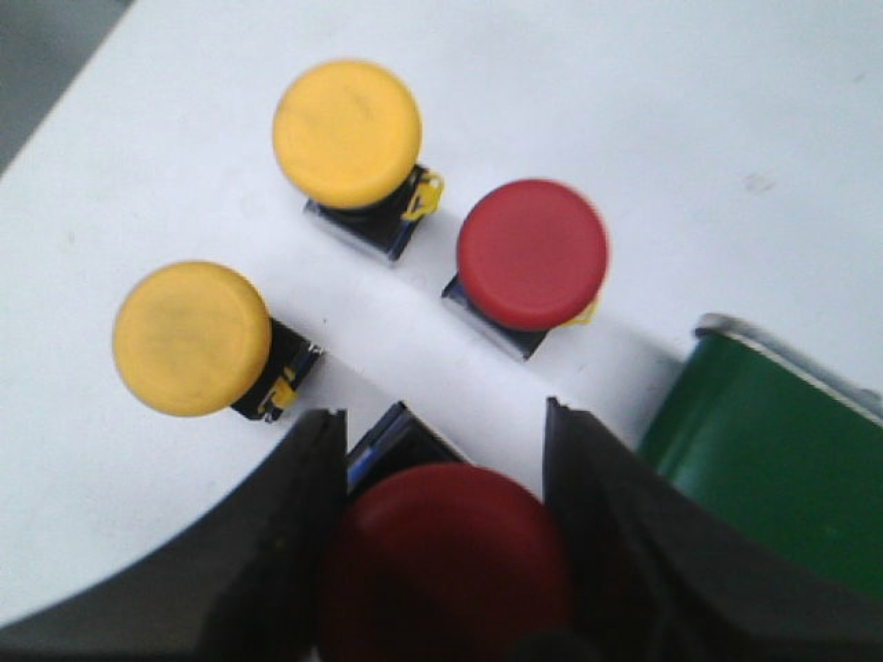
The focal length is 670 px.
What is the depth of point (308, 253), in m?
0.249
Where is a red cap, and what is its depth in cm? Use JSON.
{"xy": [531, 244], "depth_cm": 17.1}
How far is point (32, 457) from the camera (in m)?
0.236
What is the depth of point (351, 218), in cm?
21.0
